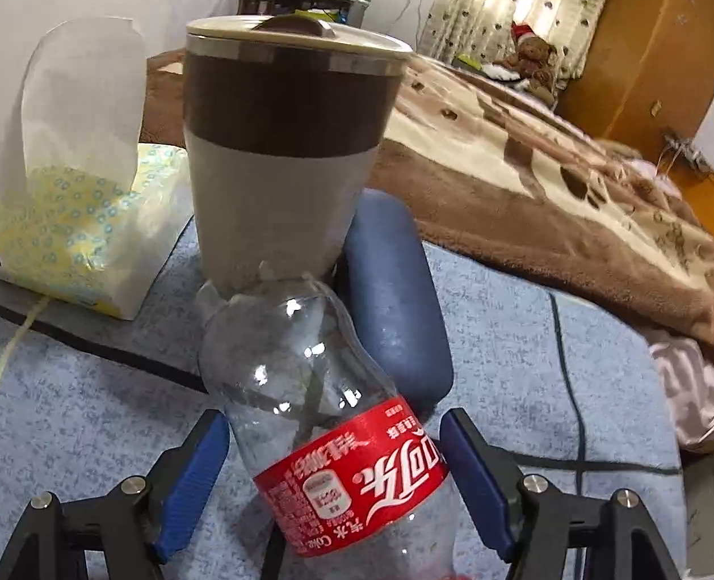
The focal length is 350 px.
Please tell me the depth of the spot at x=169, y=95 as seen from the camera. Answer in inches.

14.2 in

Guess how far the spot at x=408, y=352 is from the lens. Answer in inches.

6.0 in

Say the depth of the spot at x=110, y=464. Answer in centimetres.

10.1 cm

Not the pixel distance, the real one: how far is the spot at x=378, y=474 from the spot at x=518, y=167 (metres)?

0.643 m

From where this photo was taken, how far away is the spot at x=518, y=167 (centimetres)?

57.8 cm

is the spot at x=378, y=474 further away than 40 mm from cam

yes

